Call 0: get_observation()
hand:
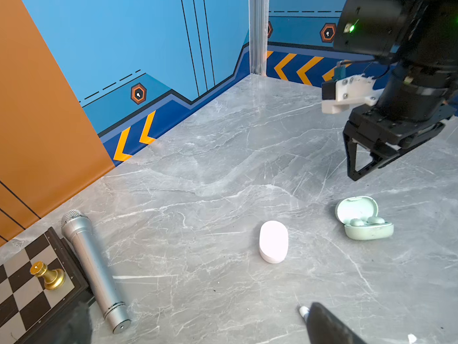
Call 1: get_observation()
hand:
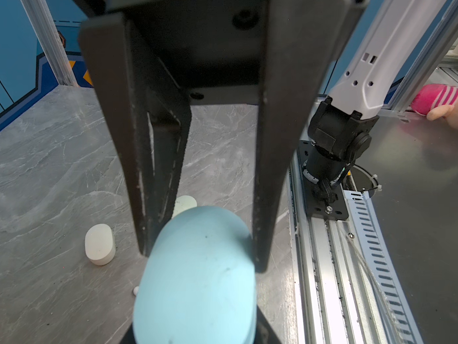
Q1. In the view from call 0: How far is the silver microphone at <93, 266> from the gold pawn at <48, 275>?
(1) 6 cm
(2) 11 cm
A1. (1) 6 cm

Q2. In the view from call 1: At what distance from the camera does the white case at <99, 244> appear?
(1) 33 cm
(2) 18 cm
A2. (1) 33 cm

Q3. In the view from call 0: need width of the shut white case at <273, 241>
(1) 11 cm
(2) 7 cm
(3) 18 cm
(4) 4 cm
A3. (4) 4 cm

